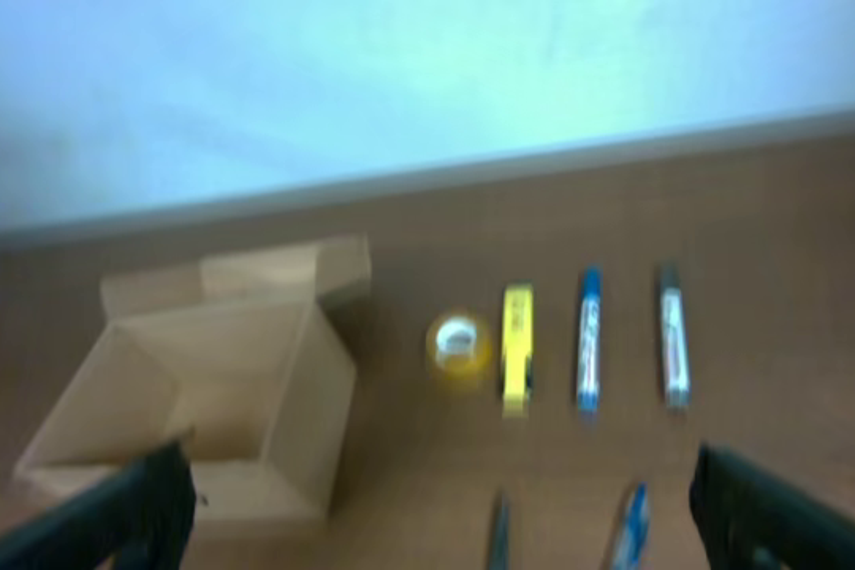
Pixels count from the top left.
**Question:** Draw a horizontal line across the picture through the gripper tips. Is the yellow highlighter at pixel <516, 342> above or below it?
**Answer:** above

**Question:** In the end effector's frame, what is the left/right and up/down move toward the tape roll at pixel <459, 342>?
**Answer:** 0.01 metres to the right and 0.16 metres down

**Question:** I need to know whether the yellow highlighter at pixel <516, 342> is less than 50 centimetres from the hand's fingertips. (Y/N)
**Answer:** Y

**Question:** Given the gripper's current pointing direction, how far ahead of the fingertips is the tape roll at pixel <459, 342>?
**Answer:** approx. 0.32 metres

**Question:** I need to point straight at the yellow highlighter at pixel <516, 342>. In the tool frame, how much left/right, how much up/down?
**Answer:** 0.06 metres to the right and 0.16 metres down

